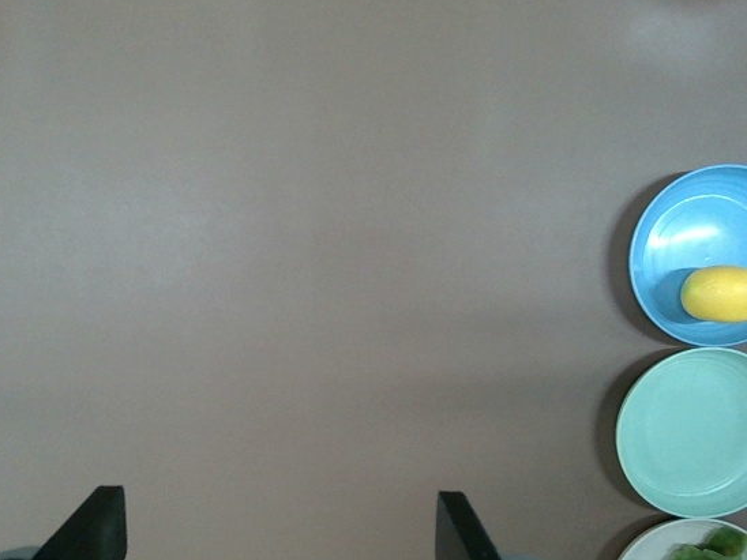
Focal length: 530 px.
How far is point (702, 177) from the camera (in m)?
0.570
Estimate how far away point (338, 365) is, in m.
0.606
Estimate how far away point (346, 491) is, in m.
0.619
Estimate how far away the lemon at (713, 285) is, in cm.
55.9
